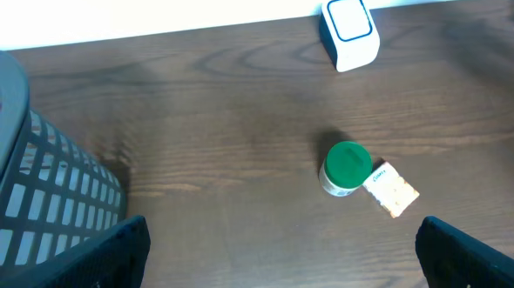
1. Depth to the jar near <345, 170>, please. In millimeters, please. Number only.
406
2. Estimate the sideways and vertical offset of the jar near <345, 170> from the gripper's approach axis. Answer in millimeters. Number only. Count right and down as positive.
(92, 157)
